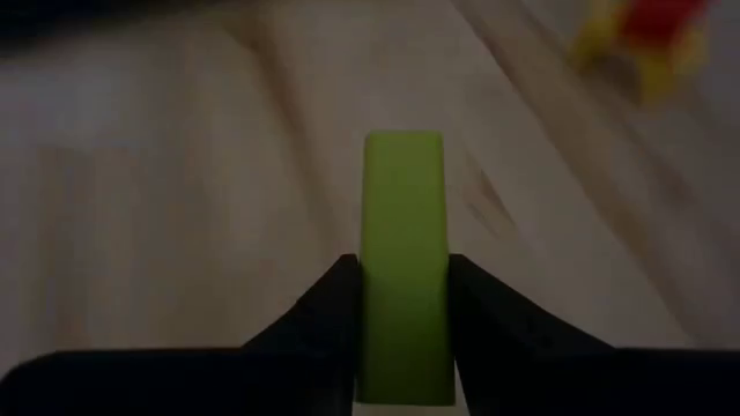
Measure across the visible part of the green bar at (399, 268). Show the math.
Physical size ~ 2.1 cm
Endpoints: (363, 268), (446, 268)
Size in the image = 446 - 363 = 83 px
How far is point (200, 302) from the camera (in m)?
0.165
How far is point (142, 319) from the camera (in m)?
0.163
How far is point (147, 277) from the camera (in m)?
0.171
